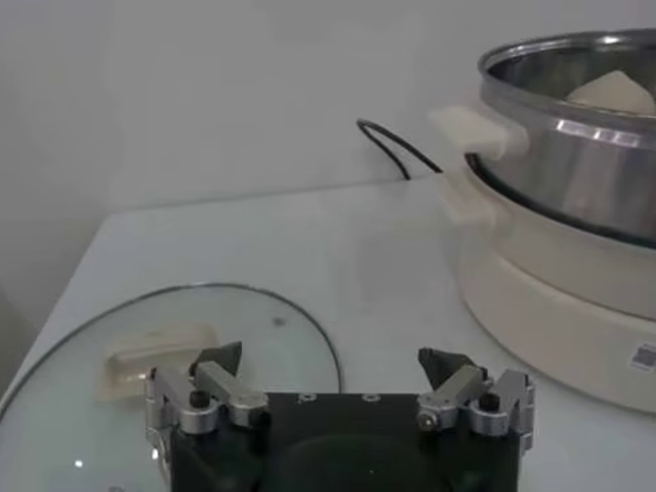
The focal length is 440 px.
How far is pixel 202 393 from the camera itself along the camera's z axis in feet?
0.511

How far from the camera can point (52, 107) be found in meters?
0.541

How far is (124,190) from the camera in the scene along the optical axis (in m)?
0.616

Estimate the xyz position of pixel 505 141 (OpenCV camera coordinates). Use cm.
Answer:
(11.9, -7.0, 30.1)

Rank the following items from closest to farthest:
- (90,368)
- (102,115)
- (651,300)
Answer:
(651,300), (90,368), (102,115)

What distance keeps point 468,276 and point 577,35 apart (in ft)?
0.823

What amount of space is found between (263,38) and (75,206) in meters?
0.355

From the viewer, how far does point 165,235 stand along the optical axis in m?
0.571

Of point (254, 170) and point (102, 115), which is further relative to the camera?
point (254, 170)

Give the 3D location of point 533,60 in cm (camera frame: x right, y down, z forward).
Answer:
(19.0, -17.1, 41.4)

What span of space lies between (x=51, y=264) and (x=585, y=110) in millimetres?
706

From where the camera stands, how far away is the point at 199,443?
0.461 ft

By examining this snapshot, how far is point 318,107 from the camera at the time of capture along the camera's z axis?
603mm

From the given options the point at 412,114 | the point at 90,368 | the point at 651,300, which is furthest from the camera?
the point at 412,114

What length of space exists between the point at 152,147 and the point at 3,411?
0.368 metres

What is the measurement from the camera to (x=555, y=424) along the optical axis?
0.339 metres

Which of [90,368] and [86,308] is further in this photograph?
[86,308]

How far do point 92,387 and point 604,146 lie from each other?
1.368 ft

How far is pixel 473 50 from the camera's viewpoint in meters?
0.592

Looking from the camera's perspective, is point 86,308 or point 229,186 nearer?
point 86,308

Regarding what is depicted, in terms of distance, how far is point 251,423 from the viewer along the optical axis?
15.0cm

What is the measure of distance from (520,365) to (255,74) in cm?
45.3

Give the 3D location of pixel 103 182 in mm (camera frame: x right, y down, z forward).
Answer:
(-317, -89, 604)
